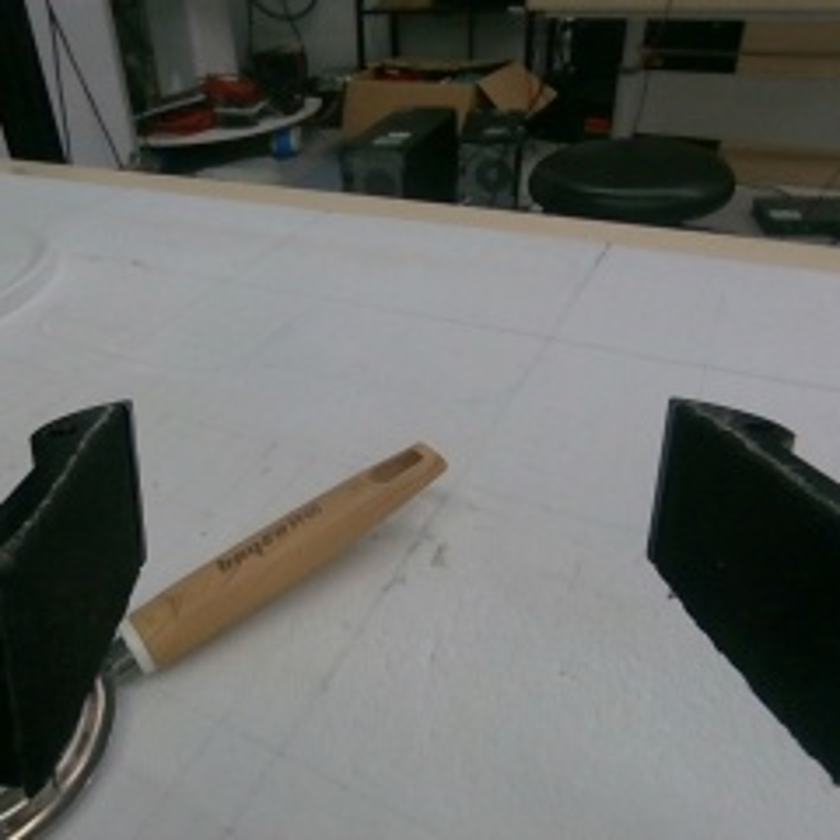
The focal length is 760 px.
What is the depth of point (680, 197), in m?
1.11
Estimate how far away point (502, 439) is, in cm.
31.3
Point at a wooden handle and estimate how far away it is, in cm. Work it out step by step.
Pixel: (278, 554)
Endpoints: (132, 649), (437, 455)
Apparent span = √((437 - 132)² + (649 - 455)²) = 361 px
True span ≈ 11.8 cm
Distance from the camera = focal length · true span / apparent span = 760 · 11.8 / 361 = 24.8 cm
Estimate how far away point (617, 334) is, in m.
0.37
